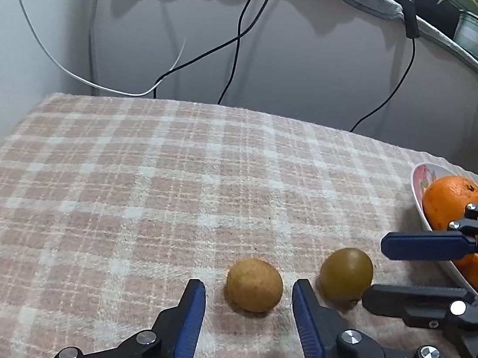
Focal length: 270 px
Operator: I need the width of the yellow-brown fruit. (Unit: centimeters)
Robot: 2.9 centimetres
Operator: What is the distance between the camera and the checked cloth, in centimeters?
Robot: 16.0 centimetres
